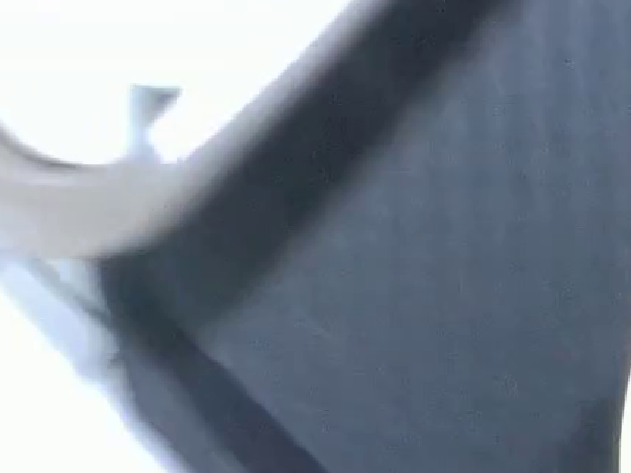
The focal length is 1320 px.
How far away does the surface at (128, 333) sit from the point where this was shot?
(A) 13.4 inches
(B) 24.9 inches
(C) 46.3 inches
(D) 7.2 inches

(A) 13.4 inches

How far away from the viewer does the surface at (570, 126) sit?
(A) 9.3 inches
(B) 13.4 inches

(B) 13.4 inches

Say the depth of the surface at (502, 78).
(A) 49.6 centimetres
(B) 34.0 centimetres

(B) 34.0 centimetres

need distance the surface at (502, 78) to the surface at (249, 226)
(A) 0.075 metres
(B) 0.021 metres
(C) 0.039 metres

(A) 0.075 metres

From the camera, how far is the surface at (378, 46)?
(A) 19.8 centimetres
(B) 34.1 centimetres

(B) 34.1 centimetres

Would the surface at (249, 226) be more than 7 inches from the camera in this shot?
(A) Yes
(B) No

(A) Yes

